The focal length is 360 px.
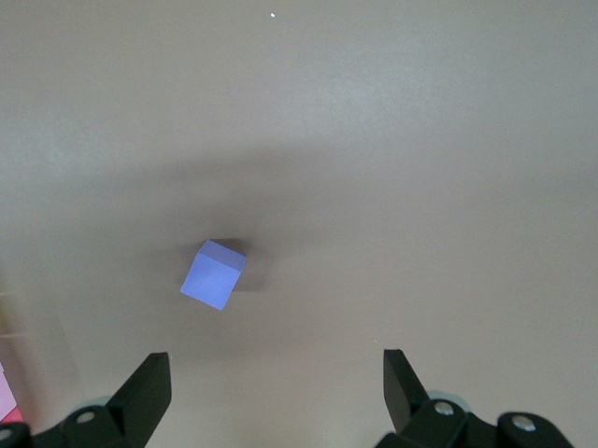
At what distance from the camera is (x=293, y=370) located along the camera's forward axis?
1.851 ft

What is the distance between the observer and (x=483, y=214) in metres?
0.503

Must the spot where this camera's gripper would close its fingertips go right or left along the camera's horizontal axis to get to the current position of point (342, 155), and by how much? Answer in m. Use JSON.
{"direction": "right", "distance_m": 0.065}

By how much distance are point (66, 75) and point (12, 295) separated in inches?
12.83

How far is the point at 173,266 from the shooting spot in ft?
1.693

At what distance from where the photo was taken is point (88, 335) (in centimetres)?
54.1

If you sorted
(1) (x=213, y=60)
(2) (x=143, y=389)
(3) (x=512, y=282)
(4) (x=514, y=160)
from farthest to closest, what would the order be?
1. (3) (x=512, y=282)
2. (4) (x=514, y=160)
3. (1) (x=213, y=60)
4. (2) (x=143, y=389)

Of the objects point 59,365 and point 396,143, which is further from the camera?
point 59,365

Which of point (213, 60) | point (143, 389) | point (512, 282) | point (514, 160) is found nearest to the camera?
point (143, 389)

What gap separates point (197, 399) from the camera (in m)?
0.576

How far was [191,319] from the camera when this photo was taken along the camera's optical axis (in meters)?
0.539

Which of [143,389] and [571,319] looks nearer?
[143,389]

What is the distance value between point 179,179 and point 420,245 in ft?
1.133

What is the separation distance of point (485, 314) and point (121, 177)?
22.00 inches

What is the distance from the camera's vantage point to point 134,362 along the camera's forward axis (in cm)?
55.6

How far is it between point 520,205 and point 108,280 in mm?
595

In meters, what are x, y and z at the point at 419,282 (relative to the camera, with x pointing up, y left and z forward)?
(-0.083, -0.172, 0.528)

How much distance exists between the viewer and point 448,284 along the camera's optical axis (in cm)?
53.0

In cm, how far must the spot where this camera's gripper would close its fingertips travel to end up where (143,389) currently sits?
6.0

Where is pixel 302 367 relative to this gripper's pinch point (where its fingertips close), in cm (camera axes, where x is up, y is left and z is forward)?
(-16.2, -1.2, 40.0)

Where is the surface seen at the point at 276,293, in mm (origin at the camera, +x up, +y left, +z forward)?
(-100, 37, 530)

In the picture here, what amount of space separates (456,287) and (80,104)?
1.878ft

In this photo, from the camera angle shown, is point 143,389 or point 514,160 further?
point 514,160

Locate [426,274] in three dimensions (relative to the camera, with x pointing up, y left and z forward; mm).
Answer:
(-72, -182, 525)

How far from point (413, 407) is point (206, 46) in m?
0.458

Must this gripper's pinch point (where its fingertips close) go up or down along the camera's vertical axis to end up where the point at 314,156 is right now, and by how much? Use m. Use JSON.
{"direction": "up", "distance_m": 0.151}

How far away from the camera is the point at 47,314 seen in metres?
0.531
